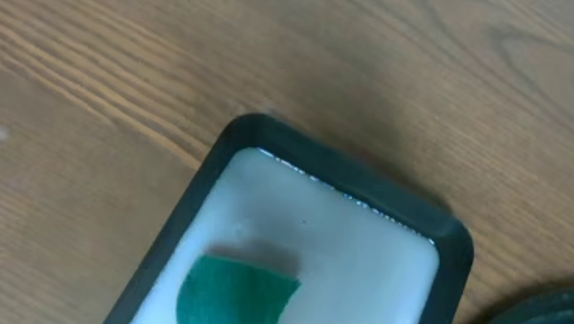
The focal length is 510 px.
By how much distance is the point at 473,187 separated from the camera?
1.296 feet

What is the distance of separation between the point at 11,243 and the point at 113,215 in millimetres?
60

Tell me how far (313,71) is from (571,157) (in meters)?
0.238

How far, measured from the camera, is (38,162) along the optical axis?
348mm

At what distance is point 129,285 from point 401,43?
0.291 metres

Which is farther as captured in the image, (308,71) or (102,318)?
(308,71)

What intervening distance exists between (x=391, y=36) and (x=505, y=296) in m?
0.234

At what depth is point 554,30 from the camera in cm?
47.4

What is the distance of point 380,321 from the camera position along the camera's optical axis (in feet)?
1.110

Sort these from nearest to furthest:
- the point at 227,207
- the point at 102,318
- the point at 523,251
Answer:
the point at 102,318, the point at 227,207, the point at 523,251

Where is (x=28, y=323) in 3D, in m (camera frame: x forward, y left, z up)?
(0.311, 0.152, -0.096)

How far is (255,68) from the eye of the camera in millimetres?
403

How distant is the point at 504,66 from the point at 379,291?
24.3 centimetres

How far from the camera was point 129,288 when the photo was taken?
0.300 metres

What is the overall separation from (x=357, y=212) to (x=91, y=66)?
8.47 inches

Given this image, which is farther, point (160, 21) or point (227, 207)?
point (160, 21)

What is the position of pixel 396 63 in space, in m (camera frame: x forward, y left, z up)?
(0.427, -0.093, 0.083)

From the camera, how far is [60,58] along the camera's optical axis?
379 millimetres

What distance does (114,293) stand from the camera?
12.75 inches

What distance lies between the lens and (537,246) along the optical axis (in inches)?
15.13

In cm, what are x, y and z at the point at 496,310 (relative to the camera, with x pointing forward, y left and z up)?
(35.9, -15.7, -11.1)

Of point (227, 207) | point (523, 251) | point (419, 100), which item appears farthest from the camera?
point (419, 100)
